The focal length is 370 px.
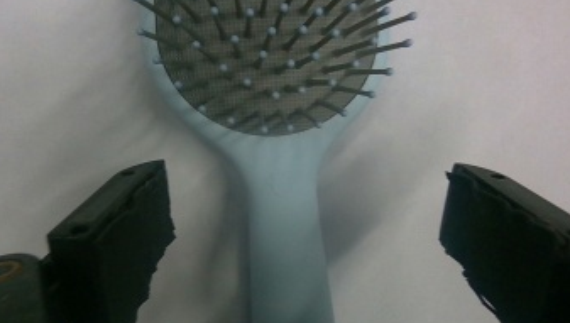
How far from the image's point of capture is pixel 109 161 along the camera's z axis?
11.7 centimetres

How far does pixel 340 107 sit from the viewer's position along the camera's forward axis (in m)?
0.092

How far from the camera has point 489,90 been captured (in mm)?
133

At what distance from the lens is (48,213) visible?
11.5cm

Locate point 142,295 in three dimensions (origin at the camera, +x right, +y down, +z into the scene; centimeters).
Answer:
(-3.1, 2.9, 7.8)

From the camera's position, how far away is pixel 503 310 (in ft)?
0.247

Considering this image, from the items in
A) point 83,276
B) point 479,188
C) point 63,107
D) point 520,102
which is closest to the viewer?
point 83,276

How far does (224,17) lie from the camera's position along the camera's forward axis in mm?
85

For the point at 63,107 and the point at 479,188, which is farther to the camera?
the point at 63,107

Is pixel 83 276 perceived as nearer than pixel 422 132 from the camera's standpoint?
Yes

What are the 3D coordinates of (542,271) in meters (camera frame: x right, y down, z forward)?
(0.045, 0.019, 0.065)

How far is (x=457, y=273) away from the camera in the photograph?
13.4 cm

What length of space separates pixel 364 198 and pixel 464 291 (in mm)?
51

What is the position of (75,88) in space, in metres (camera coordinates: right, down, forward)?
(-0.067, -0.023, 0.115)

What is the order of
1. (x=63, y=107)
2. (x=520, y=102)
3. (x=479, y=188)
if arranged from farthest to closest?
(x=520, y=102) > (x=63, y=107) > (x=479, y=188)

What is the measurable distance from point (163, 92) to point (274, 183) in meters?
0.037

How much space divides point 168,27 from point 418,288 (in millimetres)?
117

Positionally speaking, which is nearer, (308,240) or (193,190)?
(308,240)

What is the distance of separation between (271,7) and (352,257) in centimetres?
8.6

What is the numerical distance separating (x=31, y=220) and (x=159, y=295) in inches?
1.88

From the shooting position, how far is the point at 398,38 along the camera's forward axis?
129 millimetres

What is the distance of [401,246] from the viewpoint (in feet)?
0.428

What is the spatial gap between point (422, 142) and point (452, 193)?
42 millimetres
